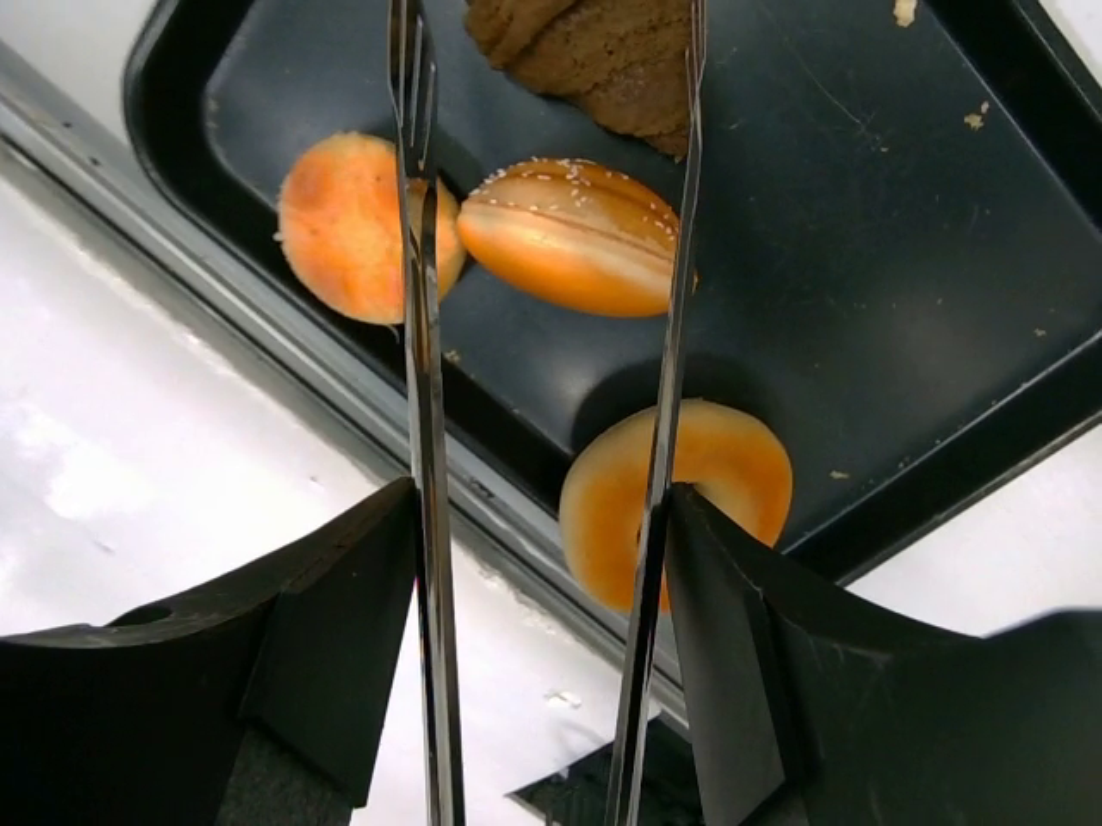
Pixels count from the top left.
[INFO] the sesame roll width estimate: 48 mm.
[INFO] the donut z-depth: 256 mm.
[INFO] the sesame roll longest dimension: 73 mm.
[INFO] the round bun z-depth: 230 mm.
